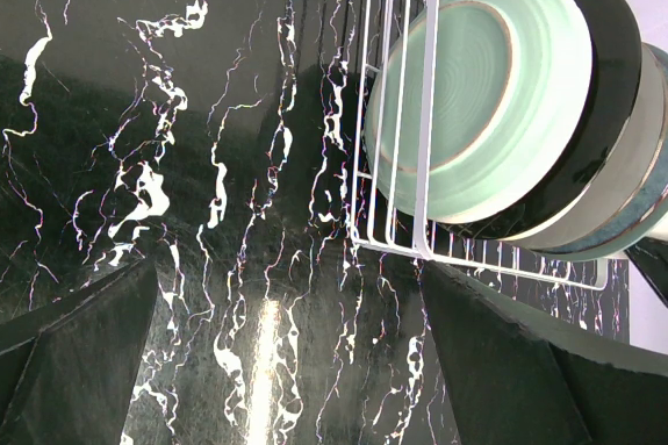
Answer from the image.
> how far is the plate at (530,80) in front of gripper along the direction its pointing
Roughly 17.3 cm ahead of the tips.
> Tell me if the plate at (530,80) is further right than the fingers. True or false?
True.
